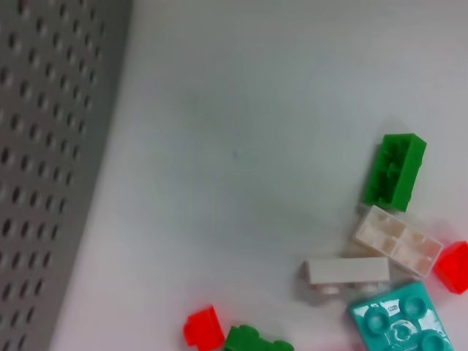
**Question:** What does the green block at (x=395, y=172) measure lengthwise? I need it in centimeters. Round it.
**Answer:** 3cm

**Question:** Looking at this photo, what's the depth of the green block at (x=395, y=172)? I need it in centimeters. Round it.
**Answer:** 19cm

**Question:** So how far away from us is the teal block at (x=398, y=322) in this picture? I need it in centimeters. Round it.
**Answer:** 18cm

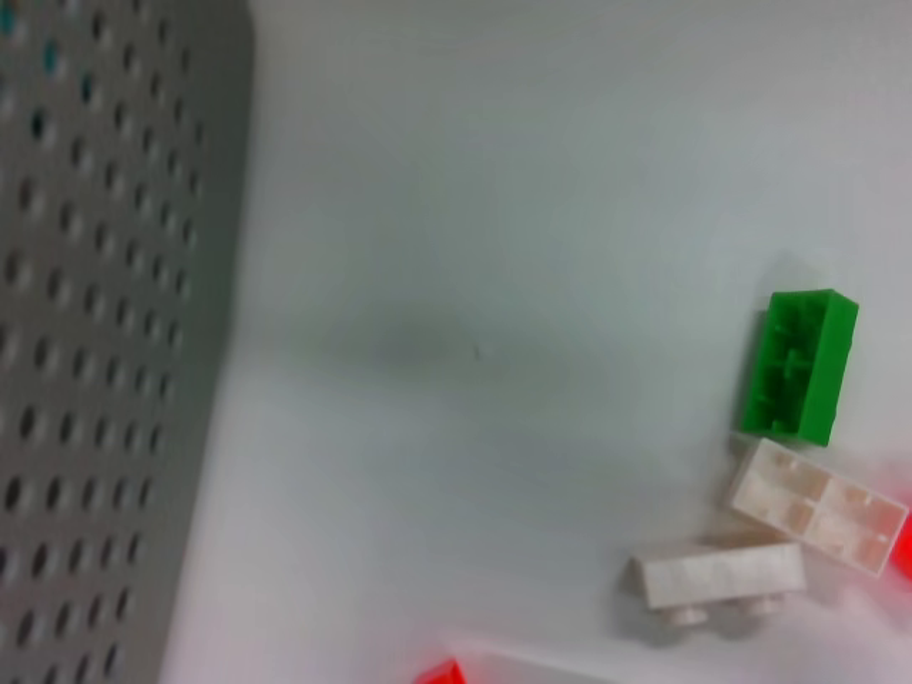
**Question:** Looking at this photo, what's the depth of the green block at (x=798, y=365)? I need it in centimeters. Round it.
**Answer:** 18cm

